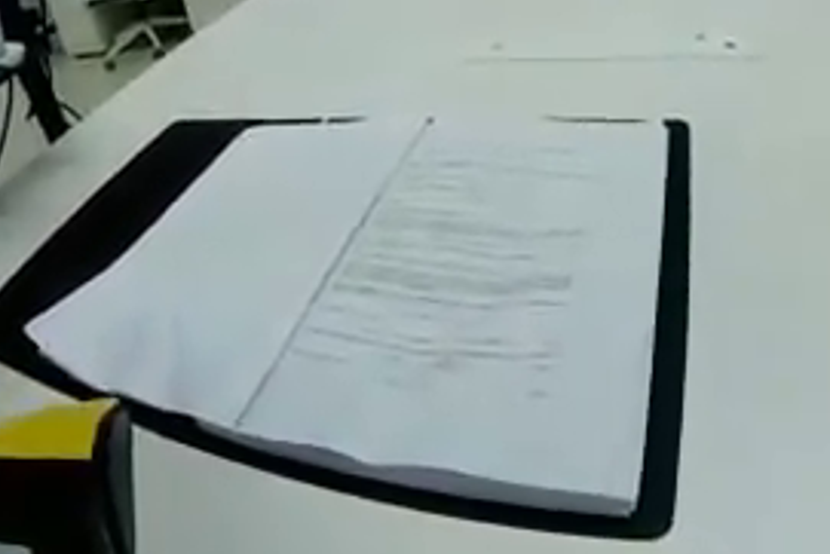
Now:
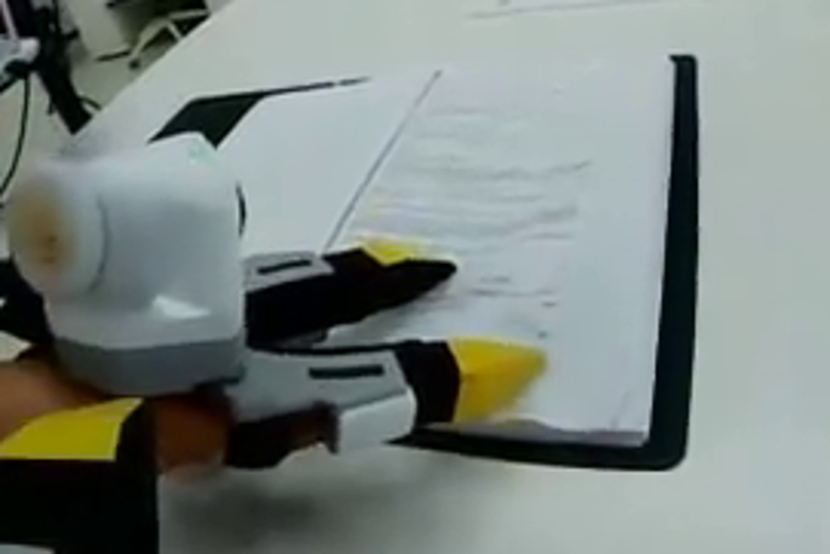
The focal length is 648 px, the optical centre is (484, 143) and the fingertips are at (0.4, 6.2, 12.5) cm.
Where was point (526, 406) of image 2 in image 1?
[516, 468]
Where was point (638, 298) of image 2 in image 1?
[629, 366]
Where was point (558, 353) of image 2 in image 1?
[550, 417]
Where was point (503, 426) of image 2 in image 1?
[492, 488]
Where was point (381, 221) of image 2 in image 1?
[372, 271]
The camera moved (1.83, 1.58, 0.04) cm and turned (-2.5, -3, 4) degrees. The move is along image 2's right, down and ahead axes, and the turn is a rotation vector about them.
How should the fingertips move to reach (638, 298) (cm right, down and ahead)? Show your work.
In image 1: (629, 366)
Lens distortion: too large to triangulate
Depth by eye ≈ 27.5 cm
Right of the camera ≈ 6.8 cm
Down from the camera ≈ 6.8 cm
From the fingertips = (right, down, depth) − fingertips = (6.8, 6.8, 27.5) − (0.4, 6.2, 12.5) = (6.4, 0.6, 15.0) cm
Between the fingers? no
